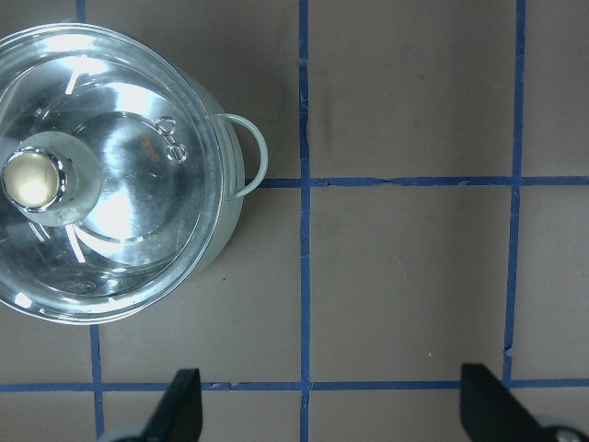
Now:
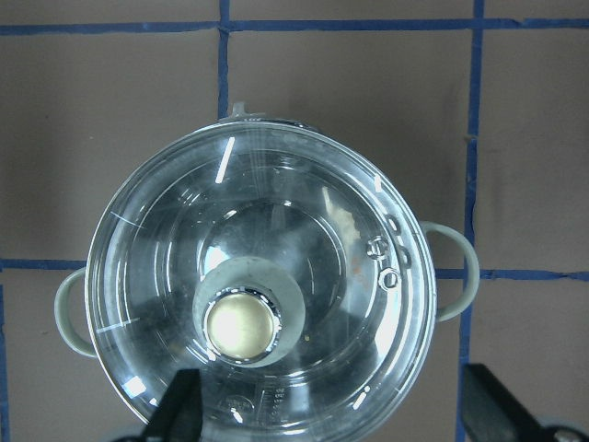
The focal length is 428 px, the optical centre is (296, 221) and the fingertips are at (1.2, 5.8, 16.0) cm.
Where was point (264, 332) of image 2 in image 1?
[51, 188]
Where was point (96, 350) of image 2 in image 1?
out of view
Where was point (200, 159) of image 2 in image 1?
[26, 60]
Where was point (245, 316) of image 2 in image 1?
[38, 172]
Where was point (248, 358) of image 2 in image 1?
[35, 207]
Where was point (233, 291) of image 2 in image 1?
[32, 151]
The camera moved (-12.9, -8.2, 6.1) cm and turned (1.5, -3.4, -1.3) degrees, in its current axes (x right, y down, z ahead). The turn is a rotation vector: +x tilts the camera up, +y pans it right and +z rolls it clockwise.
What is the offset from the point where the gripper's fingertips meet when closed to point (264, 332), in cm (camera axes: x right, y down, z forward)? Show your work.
Match in image 1: (51, 188)
Lens distortion: small
Corrected for the turn = (51, 188) rotated by (-1.5, 3.4, 1.3) degrees = (85, 195)
Shift in x = 85 - 264 = -179 px
Pixels from centre = 85 - 296 = -211 px
Depth = (focal length * move right - pixels from centre * move ahead) / shift = (428 * (-12.9) - (-211) * 6.1) / (-179) = (-5521.2 - (-1287.1)) / (-179) = -4234.1 / (-179) = 23.7 cm
Right of the camera = (x - centre x) * depth / focal length = (264 - 296) * 23.7 / 428 = -1.8 cm
Down from the camera = (y - centre y) * depth / focal length = (332 - 221) * 23.7 / 428 = 6.1 cm
Offset = (right, down, depth) - fingertips = (-1.8, 6.1, 23.7) - (1.2, 5.8, 16.0) = (-3.0, 0.3, 7.7) cm
Would closing now pinch that exact spot? no
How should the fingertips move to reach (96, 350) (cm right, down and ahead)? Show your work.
Match in image 1: out of view, so can't triangulate
Depth: about 29.9 cm
Right of the camera = (x - centre x) * depth / focal length = (96 - 296) * 29.9 / 428 = -14.0 cm
Down from the camera = (y - centre y) * depth / focal length = (350 - 221) * 29.9 / 428 = 9.0 cm
Offset = (right, down, depth) - fingertips = (-14.0, 9.0, 29.9) - (1.2, 5.8, 16.0) = (-15.2, 3.2, 13.9) cm
Would closing now pinch that exact spot? no
